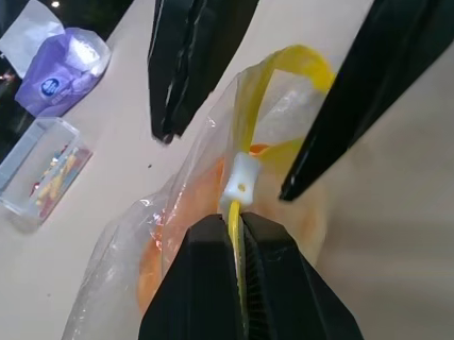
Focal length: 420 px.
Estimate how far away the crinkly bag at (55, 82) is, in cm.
57.2
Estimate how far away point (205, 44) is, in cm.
8.9
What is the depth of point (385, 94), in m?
0.076
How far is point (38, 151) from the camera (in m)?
0.468
